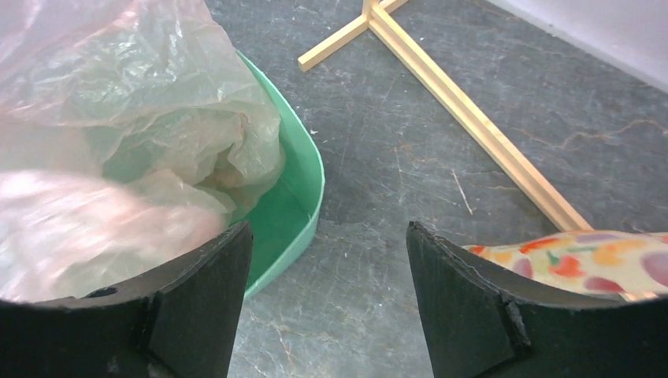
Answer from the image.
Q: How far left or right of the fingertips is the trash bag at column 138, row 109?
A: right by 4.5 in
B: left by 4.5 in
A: B
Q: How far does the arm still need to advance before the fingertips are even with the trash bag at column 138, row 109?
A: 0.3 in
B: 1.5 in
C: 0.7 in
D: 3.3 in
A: D
